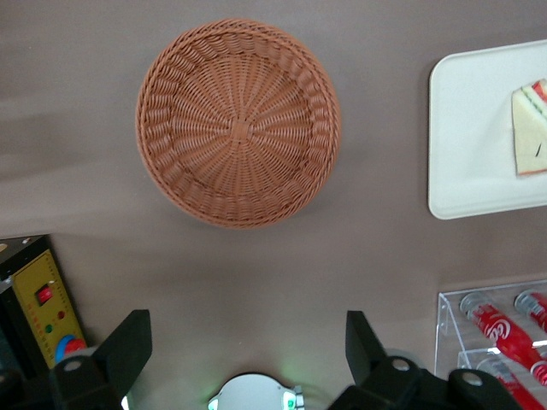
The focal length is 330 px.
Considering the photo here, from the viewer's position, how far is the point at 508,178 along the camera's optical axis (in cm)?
56.5

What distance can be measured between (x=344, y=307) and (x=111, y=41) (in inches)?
23.56

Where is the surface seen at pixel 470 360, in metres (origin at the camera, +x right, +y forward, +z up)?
(0.406, 0.686, -0.314)

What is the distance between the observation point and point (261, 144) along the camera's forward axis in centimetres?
52.3

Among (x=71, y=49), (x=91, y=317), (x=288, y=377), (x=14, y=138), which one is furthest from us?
(x=288, y=377)

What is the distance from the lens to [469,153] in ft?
1.80

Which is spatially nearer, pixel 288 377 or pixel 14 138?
pixel 14 138

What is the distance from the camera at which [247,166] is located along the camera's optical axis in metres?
0.54

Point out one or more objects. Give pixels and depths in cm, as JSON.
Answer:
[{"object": "empty basket", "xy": [238, 119], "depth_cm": 50.9}, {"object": "sandwich", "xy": [531, 128], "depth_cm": 50.3}]

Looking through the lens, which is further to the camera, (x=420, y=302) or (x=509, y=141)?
(x=420, y=302)

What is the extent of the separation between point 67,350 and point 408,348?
655mm

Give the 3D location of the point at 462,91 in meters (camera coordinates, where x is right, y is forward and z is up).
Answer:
(0.292, 0.515, 0.184)

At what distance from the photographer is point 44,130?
520 mm

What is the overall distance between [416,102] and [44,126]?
58.7cm

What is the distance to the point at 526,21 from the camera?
485mm

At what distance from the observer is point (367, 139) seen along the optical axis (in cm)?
53.8

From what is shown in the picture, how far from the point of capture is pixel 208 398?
721 mm

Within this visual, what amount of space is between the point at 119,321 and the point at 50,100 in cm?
41.5
